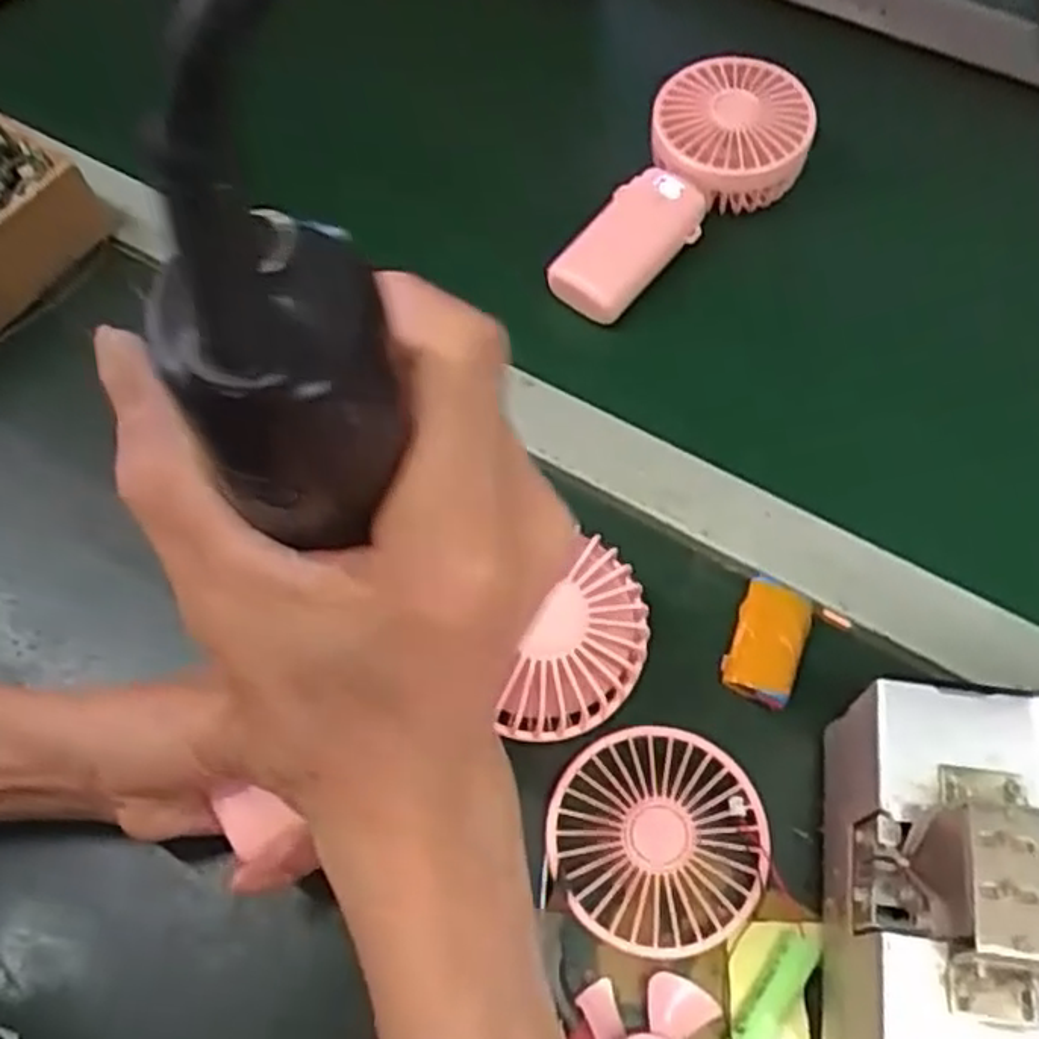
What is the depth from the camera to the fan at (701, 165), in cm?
53.4
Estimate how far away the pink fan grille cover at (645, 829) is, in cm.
38.3
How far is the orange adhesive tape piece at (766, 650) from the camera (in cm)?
42.4
